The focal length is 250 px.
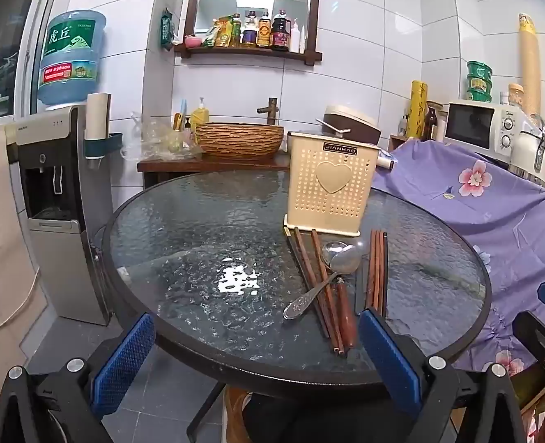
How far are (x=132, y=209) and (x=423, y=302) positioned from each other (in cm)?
51.8

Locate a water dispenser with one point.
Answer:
(54, 192)

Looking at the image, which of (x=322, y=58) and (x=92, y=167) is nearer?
(x=92, y=167)

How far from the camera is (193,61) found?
112.2 centimetres

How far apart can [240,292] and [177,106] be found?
1.283 m

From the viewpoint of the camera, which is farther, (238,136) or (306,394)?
(238,136)

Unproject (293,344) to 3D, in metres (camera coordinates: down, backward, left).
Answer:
(0.107, -0.201, -0.020)

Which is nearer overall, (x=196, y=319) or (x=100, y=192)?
(x=196, y=319)

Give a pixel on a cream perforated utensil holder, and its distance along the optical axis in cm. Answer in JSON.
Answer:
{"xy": [331, 186], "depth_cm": 38.8}

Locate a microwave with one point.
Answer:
(481,125)

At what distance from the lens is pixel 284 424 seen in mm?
251

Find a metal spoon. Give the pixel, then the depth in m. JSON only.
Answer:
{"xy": [335, 262], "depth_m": 0.311}

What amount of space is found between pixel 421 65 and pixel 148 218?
5.771 feet

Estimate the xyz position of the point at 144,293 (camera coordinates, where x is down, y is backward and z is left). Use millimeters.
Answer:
(76, -237, 137)

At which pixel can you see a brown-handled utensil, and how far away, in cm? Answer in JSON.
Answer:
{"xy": [345, 318], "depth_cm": 21.9}

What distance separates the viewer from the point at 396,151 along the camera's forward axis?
1187 millimetres

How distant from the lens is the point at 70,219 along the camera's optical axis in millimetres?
708

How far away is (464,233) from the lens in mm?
666

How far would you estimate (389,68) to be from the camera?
3.965 feet

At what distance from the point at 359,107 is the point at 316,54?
39.4cm

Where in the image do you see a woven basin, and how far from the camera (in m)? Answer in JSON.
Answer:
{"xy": [240, 139], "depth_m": 0.922}

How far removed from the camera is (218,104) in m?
1.239

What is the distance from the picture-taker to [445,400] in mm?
45
